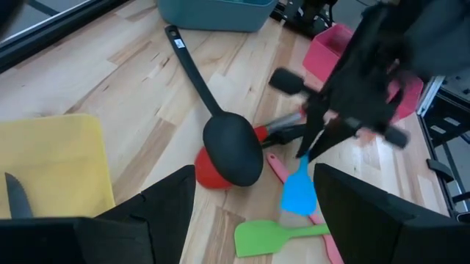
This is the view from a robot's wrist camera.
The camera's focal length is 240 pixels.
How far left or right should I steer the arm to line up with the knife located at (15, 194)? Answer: 22 centimetres left
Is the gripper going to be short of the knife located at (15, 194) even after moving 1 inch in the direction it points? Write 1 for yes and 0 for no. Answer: 1
